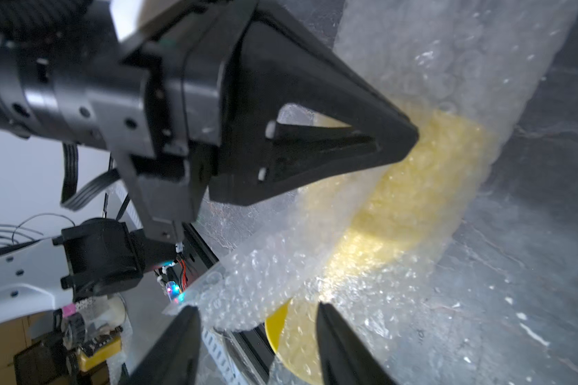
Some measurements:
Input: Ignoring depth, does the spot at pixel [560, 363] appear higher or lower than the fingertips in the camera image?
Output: The spot at pixel [560, 363] is lower in the camera image.
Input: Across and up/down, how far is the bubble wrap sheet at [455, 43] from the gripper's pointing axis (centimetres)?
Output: It's 7.5 cm right and 9.3 cm up in the gripper's frame.
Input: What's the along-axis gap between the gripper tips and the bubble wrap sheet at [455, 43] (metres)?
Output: It's 0.040 m.
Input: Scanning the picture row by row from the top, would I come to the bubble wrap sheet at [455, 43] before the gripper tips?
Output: Yes.
